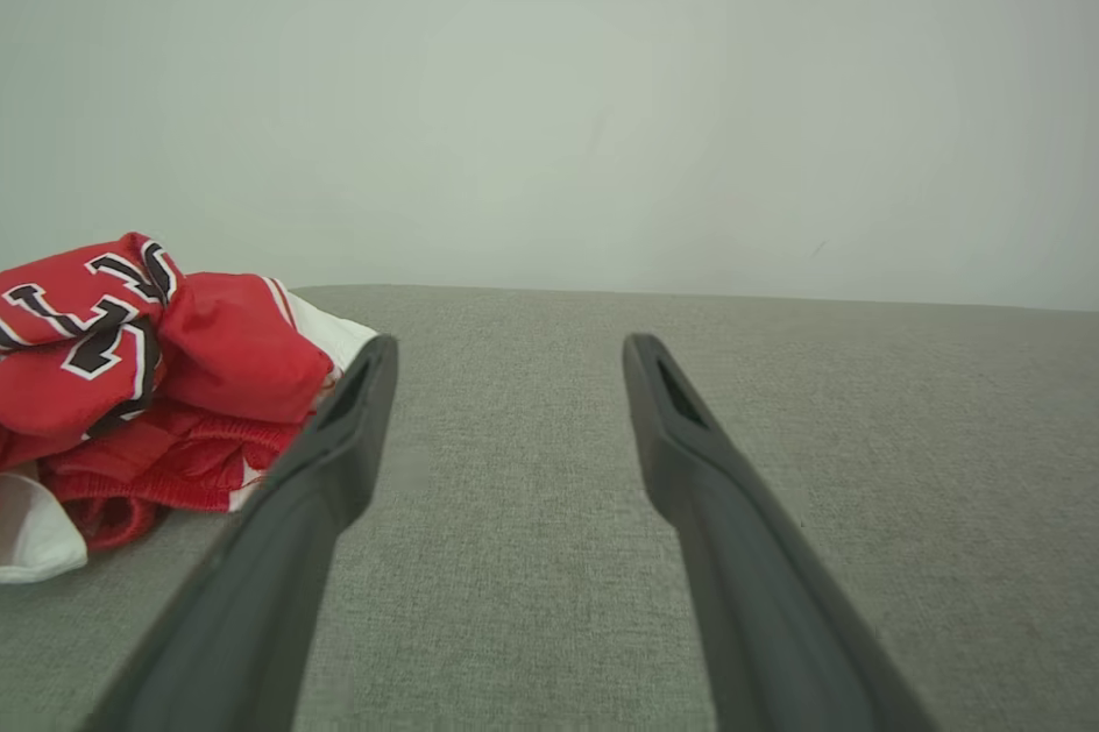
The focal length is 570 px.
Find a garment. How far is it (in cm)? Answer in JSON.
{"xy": [122, 378], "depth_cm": 20.5}
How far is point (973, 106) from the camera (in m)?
0.54
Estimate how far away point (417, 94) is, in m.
0.58
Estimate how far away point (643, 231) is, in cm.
60.9
